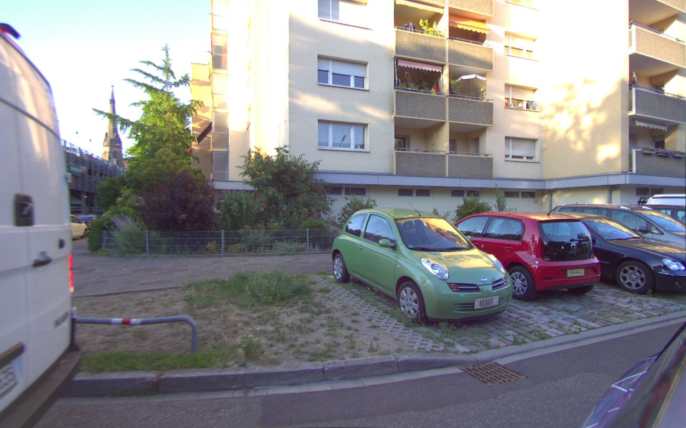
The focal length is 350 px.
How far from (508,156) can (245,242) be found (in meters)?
15.2

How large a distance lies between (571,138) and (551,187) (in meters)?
2.64

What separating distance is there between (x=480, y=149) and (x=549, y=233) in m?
13.0

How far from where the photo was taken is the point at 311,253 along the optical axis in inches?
415

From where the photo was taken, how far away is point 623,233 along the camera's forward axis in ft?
25.3

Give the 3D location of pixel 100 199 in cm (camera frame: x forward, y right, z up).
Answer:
(1500, -1004, 41)

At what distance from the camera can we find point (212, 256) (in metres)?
10.00

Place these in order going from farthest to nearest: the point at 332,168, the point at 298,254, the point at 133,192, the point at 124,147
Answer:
the point at 124,147 → the point at 332,168 → the point at 133,192 → the point at 298,254

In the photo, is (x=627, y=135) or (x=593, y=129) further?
(x=593, y=129)

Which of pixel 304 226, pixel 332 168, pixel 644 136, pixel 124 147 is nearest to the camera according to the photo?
pixel 304 226

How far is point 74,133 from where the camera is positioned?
270 cm

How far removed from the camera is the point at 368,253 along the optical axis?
20.2 feet

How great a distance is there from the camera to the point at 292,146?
15.1 meters

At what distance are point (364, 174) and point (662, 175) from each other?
539 inches

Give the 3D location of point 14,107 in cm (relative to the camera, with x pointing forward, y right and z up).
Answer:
(199, -181, 55)

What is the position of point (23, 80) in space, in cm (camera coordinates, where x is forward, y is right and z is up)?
(211, -187, 75)

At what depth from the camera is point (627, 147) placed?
53.3 ft

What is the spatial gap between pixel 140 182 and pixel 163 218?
20.4 ft

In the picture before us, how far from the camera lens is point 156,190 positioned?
10.9 meters

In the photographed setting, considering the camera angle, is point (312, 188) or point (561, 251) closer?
point (561, 251)

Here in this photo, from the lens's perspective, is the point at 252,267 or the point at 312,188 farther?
the point at 312,188

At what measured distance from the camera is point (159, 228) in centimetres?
1095

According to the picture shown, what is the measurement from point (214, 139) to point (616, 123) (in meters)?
23.8
